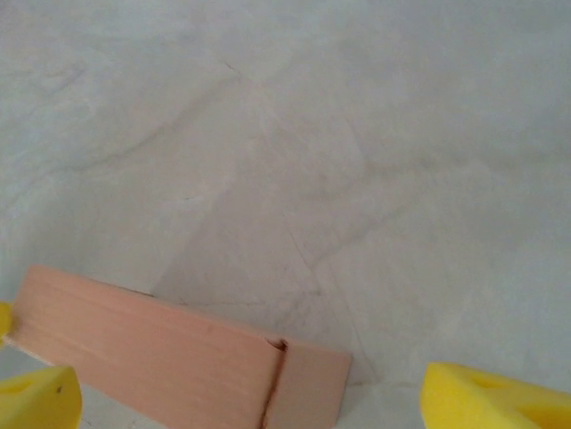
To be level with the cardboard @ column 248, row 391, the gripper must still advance twenty-eight millimetres.
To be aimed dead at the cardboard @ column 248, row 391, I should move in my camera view down.
